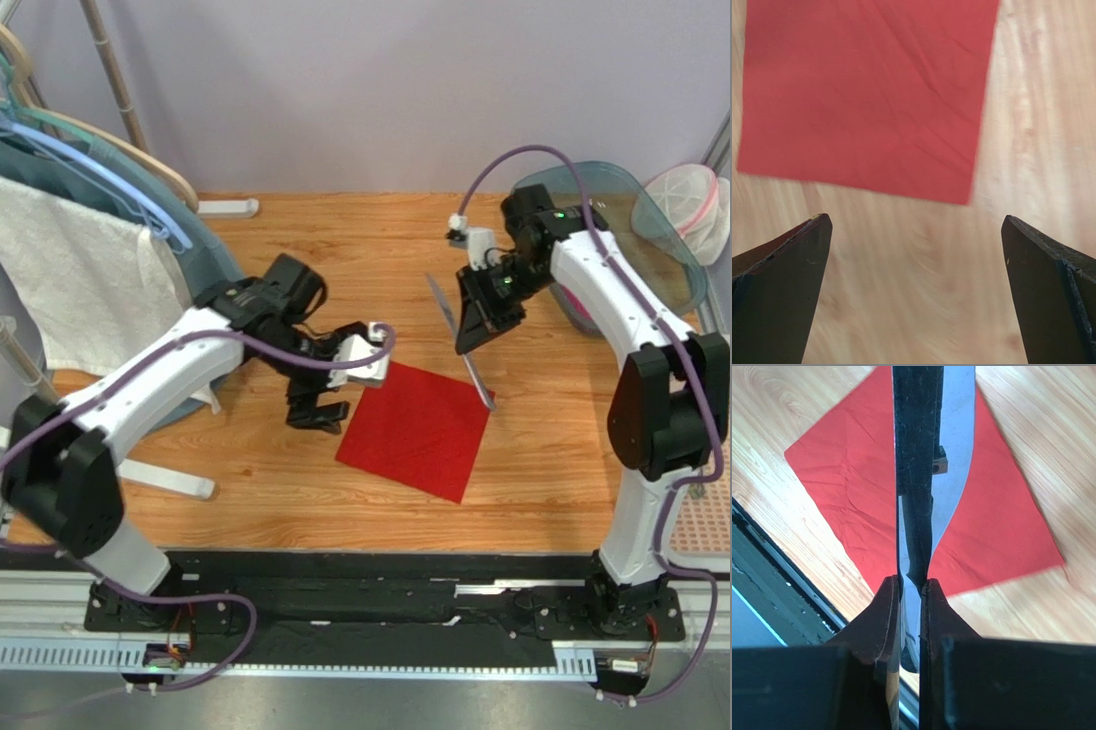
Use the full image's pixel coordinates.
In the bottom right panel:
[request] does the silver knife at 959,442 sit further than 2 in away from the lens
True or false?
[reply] true
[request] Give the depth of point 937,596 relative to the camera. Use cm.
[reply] 11.6 cm.
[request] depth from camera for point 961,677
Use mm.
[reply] 31 mm, roughly.
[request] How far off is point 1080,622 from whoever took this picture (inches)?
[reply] The depth is 10.3 in.
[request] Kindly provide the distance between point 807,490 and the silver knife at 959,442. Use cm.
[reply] About 27.9 cm apart.
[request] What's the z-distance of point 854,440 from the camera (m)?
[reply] Maybe 0.292 m.
